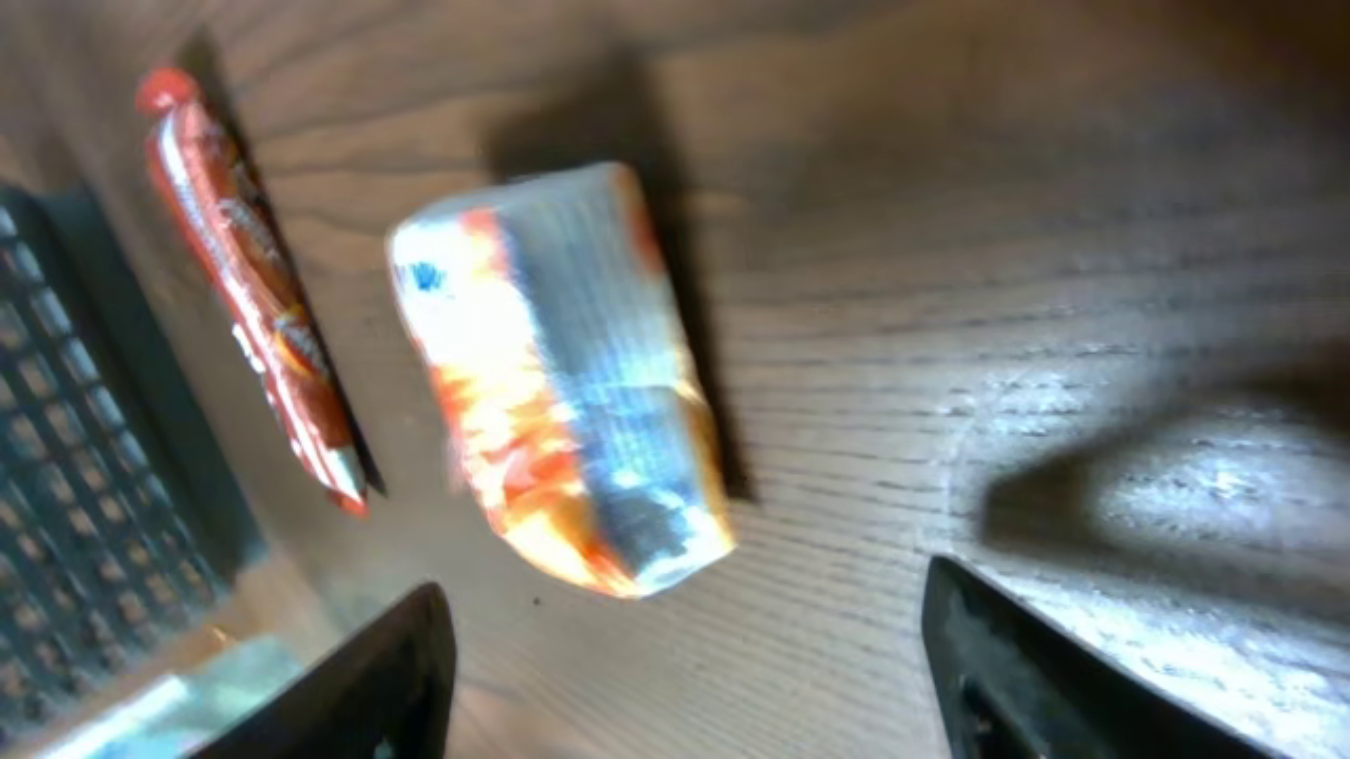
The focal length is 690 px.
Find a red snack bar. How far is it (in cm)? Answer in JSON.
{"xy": [199, 171], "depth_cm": 22.7}
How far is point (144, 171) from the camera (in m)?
0.341
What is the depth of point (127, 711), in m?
0.830
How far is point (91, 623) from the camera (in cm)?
48.6
